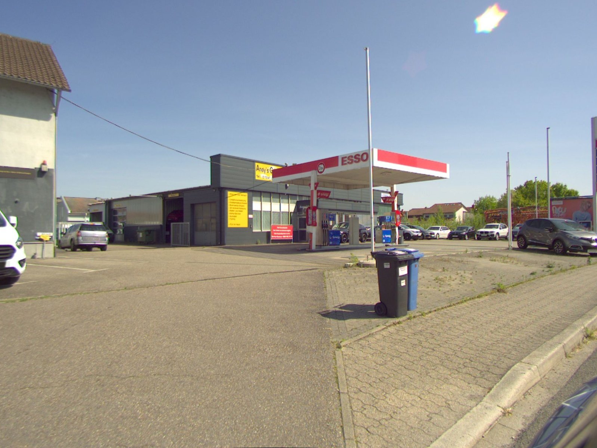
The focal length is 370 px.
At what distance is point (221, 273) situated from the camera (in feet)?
33.5

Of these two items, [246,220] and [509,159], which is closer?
[509,159]

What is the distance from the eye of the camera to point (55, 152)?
46.9ft

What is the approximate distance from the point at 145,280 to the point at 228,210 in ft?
55.4

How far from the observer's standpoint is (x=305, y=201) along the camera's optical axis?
102 feet

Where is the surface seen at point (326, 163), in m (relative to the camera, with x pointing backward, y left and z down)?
(-19.85, -1.47, -3.12)

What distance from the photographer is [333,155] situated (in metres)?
19.4

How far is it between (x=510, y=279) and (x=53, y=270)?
39.7 feet

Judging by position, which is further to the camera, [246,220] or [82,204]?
[82,204]

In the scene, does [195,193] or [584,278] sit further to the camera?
[195,193]

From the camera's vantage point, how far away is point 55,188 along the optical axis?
1427 centimetres

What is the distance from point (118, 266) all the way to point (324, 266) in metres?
6.61

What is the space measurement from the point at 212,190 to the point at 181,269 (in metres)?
15.9

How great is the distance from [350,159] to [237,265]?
921 centimetres

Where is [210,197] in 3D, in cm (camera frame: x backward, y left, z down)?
(-2649, 643, -186)

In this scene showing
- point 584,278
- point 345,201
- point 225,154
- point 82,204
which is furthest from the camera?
point 82,204

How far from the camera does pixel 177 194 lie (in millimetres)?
29589

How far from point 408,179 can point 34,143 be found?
20.3 m

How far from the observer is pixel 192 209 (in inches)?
1109

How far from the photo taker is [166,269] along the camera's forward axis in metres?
11.1

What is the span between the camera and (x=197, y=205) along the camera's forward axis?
92.0ft

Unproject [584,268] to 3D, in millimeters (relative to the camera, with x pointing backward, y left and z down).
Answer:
(-11564, -8470, 1278)

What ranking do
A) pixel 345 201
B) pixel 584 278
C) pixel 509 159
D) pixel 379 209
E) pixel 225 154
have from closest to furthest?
pixel 584 278
pixel 509 159
pixel 225 154
pixel 345 201
pixel 379 209
